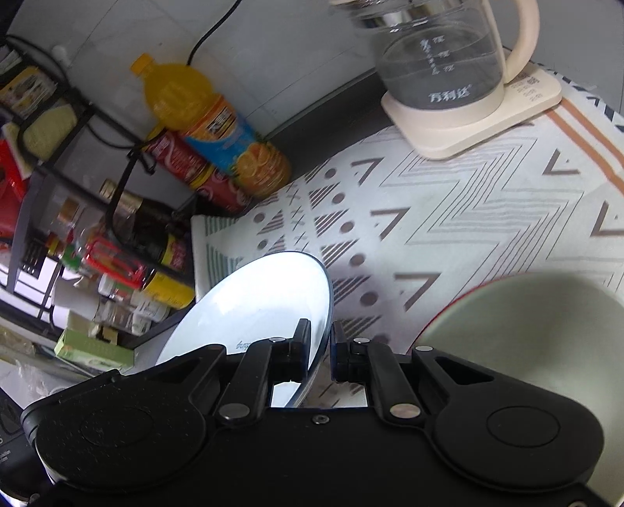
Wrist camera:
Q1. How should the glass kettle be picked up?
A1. By its handle, kept upright

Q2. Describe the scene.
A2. A black gripper reaches over a table covered with a patterned cloth, holding or touching the rim of a white plate. A large pale bowl-like dish is on the right and a glass kettle sits on a cream base at the top. On the left are drinks and a black rack filled with bottles and jars.

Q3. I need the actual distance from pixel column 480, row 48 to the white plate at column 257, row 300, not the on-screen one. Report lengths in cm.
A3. 29.4

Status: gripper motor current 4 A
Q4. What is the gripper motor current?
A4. 4 A

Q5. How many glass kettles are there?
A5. There is one glass kettle.

